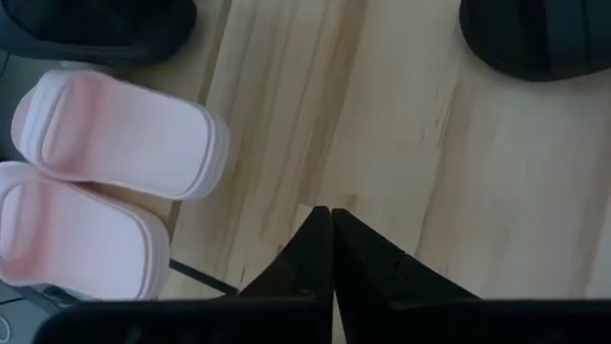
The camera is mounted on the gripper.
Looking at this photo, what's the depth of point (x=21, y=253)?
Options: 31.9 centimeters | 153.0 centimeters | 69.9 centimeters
31.9 centimeters
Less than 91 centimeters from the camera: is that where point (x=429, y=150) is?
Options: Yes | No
Yes
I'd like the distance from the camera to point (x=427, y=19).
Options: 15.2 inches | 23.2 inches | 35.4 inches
15.2 inches
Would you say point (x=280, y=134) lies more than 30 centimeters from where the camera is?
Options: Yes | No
Yes
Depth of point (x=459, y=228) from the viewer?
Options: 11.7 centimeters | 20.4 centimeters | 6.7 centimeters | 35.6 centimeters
35.6 centimeters
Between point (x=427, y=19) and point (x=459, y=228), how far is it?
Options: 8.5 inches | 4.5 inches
8.5 inches
